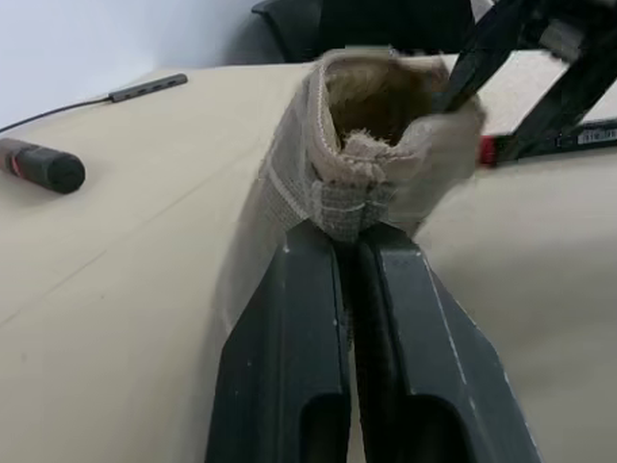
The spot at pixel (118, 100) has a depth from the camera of 0.695 m.
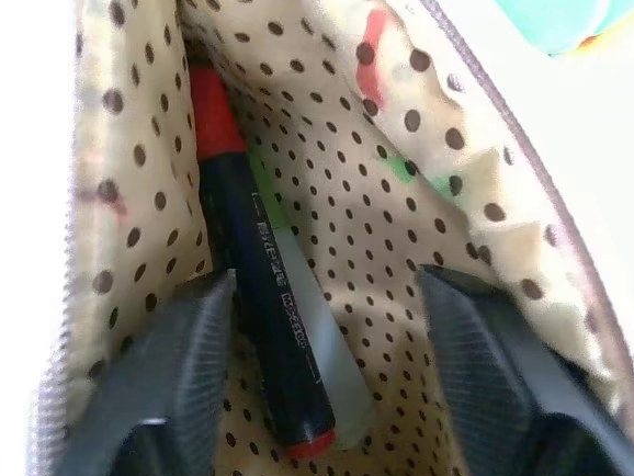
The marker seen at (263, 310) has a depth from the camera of 0.137 m.
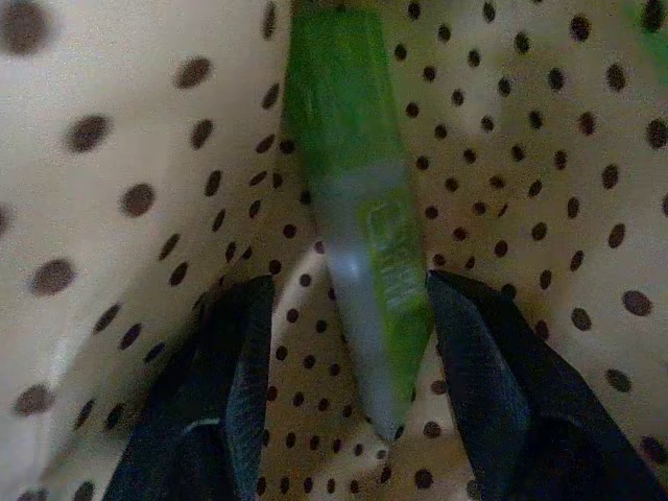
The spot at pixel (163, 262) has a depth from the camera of 0.062 m.
